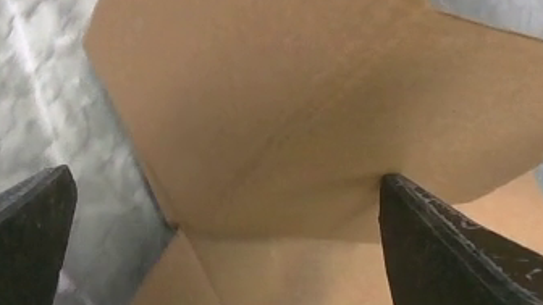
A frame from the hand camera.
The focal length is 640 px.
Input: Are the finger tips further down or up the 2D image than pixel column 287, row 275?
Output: up
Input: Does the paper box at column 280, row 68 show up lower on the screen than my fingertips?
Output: no
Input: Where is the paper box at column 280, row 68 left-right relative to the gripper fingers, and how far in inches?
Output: 0.5 inches to the right
